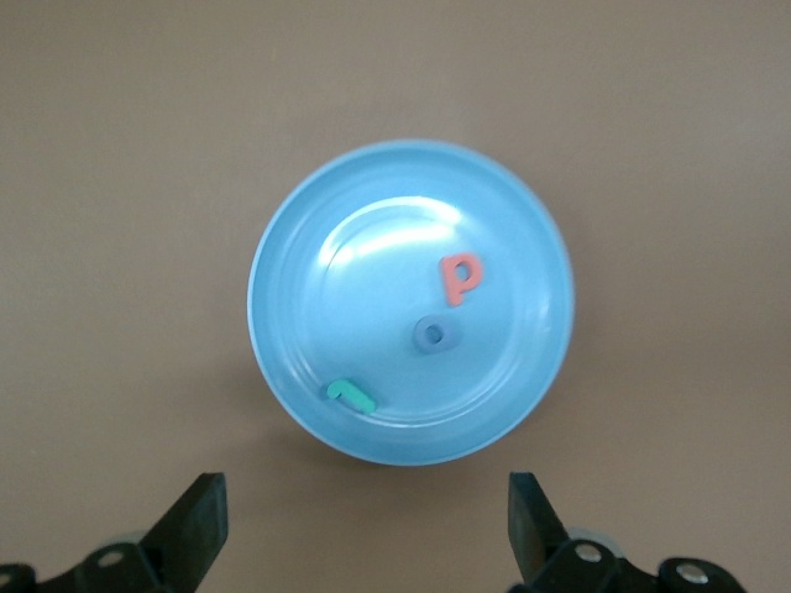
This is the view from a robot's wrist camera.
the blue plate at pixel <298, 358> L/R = left
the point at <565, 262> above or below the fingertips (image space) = above
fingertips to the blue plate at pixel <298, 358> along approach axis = 5.3 in
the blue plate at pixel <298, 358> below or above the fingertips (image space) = above
